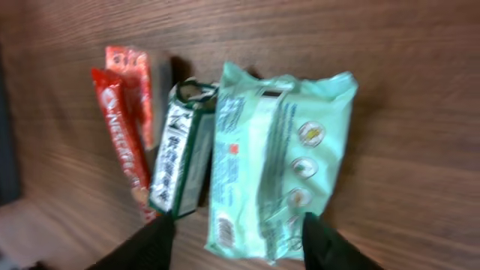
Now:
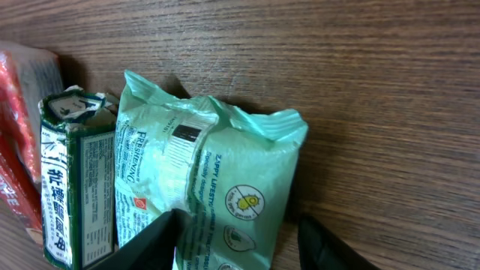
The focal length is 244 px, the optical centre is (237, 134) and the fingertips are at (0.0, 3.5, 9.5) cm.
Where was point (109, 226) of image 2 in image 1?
[199, 187]
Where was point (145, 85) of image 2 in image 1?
[238, 71]
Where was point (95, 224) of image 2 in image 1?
[193, 183]
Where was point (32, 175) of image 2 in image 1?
[147, 143]
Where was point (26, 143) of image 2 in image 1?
[147, 119]
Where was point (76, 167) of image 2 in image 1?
[193, 135]
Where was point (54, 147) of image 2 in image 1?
[179, 119]
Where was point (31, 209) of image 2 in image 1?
[142, 171]
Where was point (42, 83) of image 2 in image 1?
[162, 75]
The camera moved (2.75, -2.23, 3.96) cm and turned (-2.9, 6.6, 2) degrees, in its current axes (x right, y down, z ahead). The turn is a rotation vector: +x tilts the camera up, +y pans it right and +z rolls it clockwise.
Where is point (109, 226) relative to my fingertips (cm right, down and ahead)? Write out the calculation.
In image 1: (199, 187)
Lens distortion: small
Corrected for the turn = (199, 187) rotated by (2.9, -6.6, -2) degrees = (172, 177)
Disparity in x = 172 - 109 = 63 px
Pixels from centre = 172 - 237 = -65 px
Depth = (focal length * move right - pixels from centre * move ahead) / disparity = (244 * 2.75 - (-65) * 3.96) / 63 = (671 - (-257.4)) / 63 = 928.4 / 63 = 14.7 cm
Right of the camera = (x - centre x) * depth / focal length = (109 - 237) * 14.7 / 244 = -7.7 cm
Down from the camera = (y - centre y) * depth / focal length = (226 - 134) * 14.7 / 244 = 5.5 cm
From the fingertips = (right, down, depth) - fingertips = (-7.7, 5.5, 14.7) - (0.0, 3.5, 9.5) = (-7.7, 2.0, 5.2) cm
Would closing now pinch that exact spot? no
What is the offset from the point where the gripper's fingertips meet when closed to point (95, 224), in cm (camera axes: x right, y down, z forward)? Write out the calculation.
In image 1: (193, 183)
Lens distortion: small
Corrected for the turn = (193, 183) rotated by (2.9, -6.6, -2) degrees = (165, 173)
Disparity in x = 165 - 95 = 70 px
Pixels from centre = 165 - 237 = -72 px
Depth = (focal length * move right - pixels from centre * move ahead) / disparity = (244 * 2.75 - (-72) * 3.96) / 70 = (671 - (-285.12)) / 70 = 956.12 / 70 = 13.7 cm
Right of the camera = (x - centre x) * depth / focal length = (95 - 237) * 13.7 / 244 = -8.0 cm
Down from the camera = (y - centre y) * depth / focal length = (224 - 134) * 13.7 / 244 = 5.1 cm
From the fingertips = (right, down, depth) - fingertips = (-8.0, 5.1, 13.7) - (0.0, 3.5, 9.5) = (-8.0, 1.6, 4.2) cm
Would closing now pinch that exact spot? no
